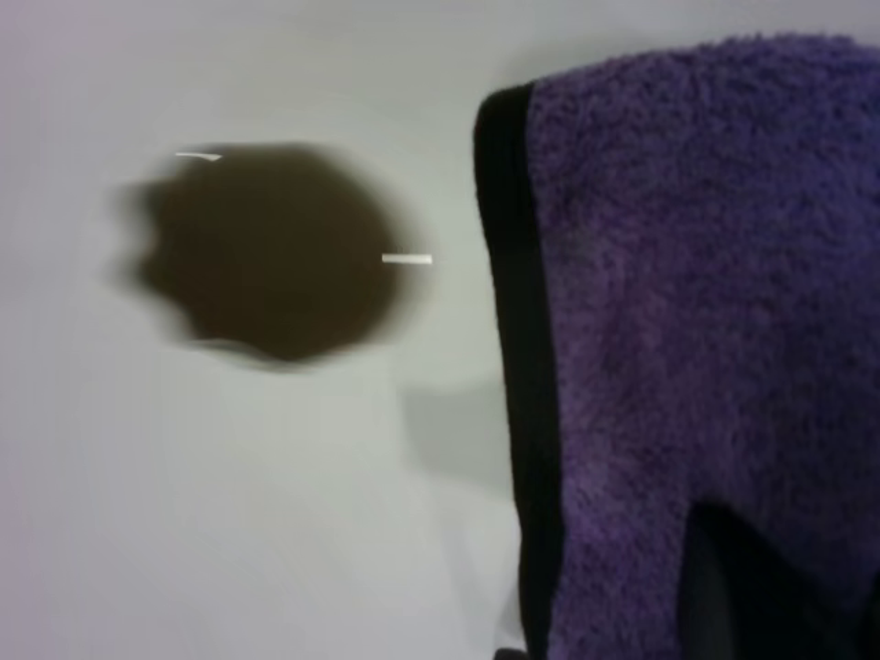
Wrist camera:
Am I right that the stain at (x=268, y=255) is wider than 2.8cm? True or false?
True.
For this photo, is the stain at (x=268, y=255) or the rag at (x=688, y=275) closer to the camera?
The rag.
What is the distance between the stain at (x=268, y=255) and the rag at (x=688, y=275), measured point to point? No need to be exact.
13cm.
